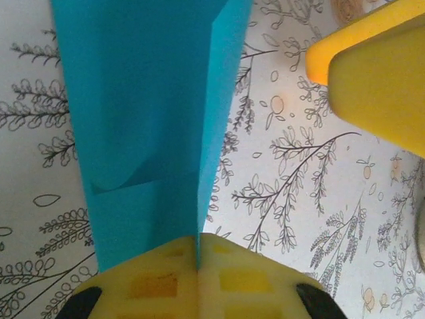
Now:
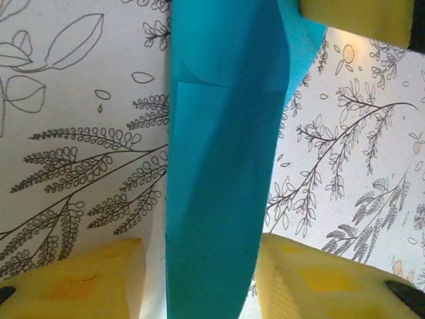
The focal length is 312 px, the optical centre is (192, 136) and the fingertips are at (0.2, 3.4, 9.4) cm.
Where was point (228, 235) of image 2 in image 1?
out of view
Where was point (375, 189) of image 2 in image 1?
[329, 227]
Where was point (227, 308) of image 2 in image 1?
out of view
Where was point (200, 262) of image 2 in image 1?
out of view
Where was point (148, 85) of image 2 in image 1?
[54, 205]
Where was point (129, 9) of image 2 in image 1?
[20, 136]
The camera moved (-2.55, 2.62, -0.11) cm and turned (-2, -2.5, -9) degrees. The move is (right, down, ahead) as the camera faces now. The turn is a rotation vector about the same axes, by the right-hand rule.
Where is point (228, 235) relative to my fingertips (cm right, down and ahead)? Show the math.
In image 1: out of view, so can't triangulate
Depth by eye: about 9.8 cm
Right of the camera = (x - centre x) * depth / focal length = (228 - 192) * 9.8 / 312 = 1.1 cm
Down from the camera = (y - centre y) * depth / focal length = (235 - 136) * 9.8 / 312 = 3.1 cm
Offset = (right, down, depth) - fingertips = (1.1, 3.1, 9.8) - (0.2, 3.4, 9.4) = (0.9, -0.3, 0.4) cm
Would the fingertips close on that exact spot? maybe
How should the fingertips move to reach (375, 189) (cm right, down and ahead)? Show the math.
In image 1: (329, 227)
Lens distortion: small
Corrected for the turn = (329, 227) rotated by (2, 2.5, 9) degrees = (329, 238)
Shift in y = 238 - 189 = 49 px
Pixels from centre = 238 - 136 = 102 px
Depth = (focal length * move down - pixels from centre * move ahead) / shift = (312 * 2.62 - 102 * (-0.11)) / 49 = (817.44 - (-11.22)) / 49 = 828.66 / 49 = 16.9 cm
Right of the camera = (x - centre x) * depth / focal length = (375 - 192) * 16.9 / 312 = 9.9 cm
Down from the camera = (y - centre y) * depth / focal length = (189 - 136) * 16.9 / 312 = 2.9 cm
Offset = (right, down, depth) - fingertips = (9.9, 2.9, 16.9) - (0.2, 3.4, 9.4) = (9.7, -0.5, 7.5) cm
Would the fingertips close on that exact spot? no
